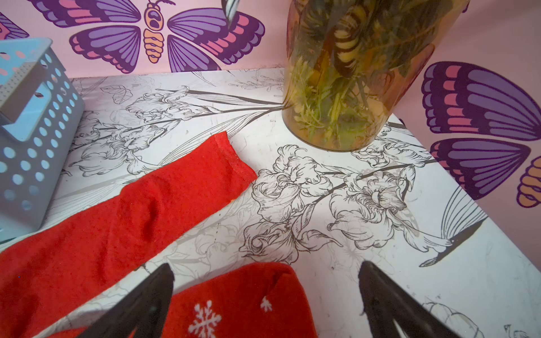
Would an arrow drawn from the gripper pointing away from the plain red sock located at (x=59, y=268) aim to the left or right?
Answer:
right
With pixel x increasing to the right, is the plain red sock located at (x=59, y=268)'s x-coordinate minus the image centre's x negative or positive?
Answer:
negative
